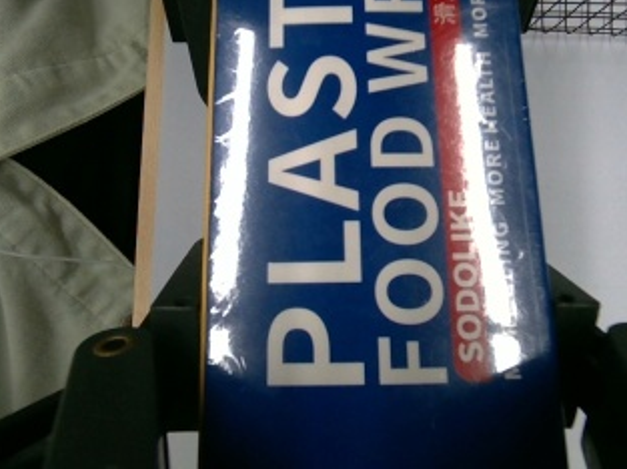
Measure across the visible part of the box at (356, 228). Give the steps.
Actual size ≈ 5.3 cm
Endpoints: (207, 228), (539, 228)
Size in the image = 539 - 207 = 332 px
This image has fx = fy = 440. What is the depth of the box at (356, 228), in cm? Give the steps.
Depth = focal length · actual size / size in the image = 440 · 5.3 / 332 = 7.0 cm
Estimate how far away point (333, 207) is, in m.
0.071
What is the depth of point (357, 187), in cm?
7.1
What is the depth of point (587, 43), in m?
0.251
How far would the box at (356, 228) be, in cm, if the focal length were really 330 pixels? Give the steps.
Depth = focal length · actual size / size in the image = 330 · 5.3 / 332 = 5.3 cm
